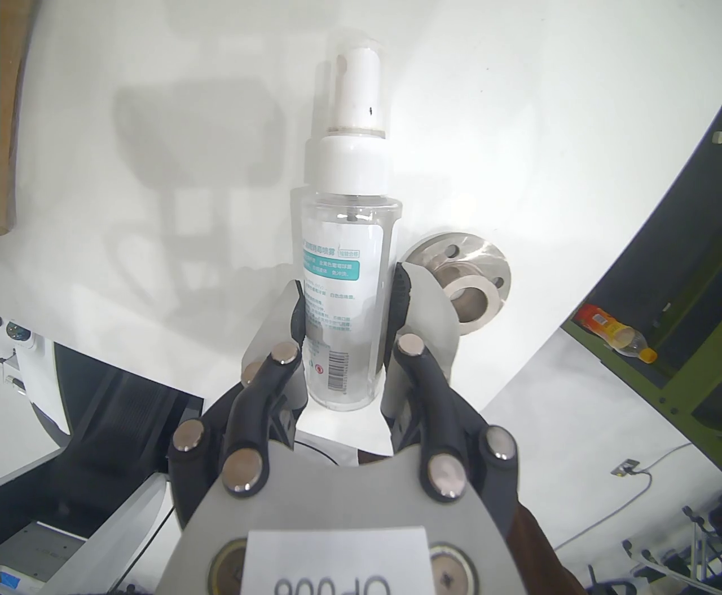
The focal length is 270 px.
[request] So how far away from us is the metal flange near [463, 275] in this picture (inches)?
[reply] 4.7 inches.
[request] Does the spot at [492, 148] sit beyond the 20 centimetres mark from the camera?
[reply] No.
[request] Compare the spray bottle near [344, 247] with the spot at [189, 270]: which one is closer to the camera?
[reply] The spray bottle near [344, 247].
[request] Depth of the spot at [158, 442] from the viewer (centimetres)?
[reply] 54.2 centimetres.
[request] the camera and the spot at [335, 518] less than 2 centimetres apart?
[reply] No.
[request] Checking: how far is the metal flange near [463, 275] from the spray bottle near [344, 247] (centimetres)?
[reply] 6.0 centimetres.
